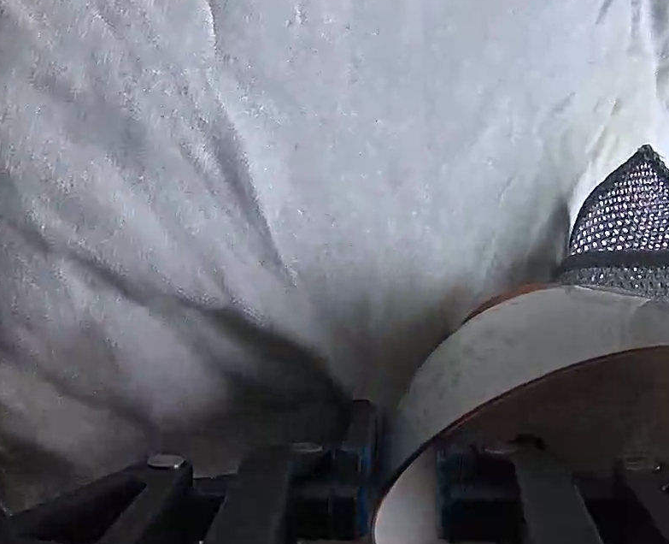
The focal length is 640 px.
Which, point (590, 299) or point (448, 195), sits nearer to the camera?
point (590, 299)

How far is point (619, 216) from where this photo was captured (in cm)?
20.4

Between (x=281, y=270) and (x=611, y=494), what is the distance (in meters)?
0.088

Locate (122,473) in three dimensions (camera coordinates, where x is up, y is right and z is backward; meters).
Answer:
(-0.030, -0.033, -0.090)

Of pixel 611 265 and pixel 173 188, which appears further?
pixel 611 265

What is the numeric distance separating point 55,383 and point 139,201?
0.039m

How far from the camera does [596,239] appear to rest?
208 millimetres

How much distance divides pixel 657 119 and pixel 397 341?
0.197 metres

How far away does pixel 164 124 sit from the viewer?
0.389 ft

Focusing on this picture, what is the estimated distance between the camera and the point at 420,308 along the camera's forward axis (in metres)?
0.184

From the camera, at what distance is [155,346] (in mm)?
128

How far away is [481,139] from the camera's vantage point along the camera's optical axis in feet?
0.617

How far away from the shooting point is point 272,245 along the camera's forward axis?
0.469ft

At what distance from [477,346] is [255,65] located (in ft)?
0.249

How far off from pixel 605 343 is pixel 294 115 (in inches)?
3.22

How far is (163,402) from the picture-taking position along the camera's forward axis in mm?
132

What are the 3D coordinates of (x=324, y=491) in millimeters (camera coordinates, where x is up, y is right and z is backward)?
(-34, -2, -95)

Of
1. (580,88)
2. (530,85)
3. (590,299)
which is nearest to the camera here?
(590,299)

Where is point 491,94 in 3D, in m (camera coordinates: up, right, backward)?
(0.054, 0.047, -0.186)

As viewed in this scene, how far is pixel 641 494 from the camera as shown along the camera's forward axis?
76mm

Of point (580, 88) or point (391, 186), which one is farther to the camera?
point (580, 88)

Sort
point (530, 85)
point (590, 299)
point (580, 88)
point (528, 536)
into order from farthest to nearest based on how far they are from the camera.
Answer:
point (580, 88) → point (530, 85) → point (590, 299) → point (528, 536)

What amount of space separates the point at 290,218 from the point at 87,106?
0.054 metres
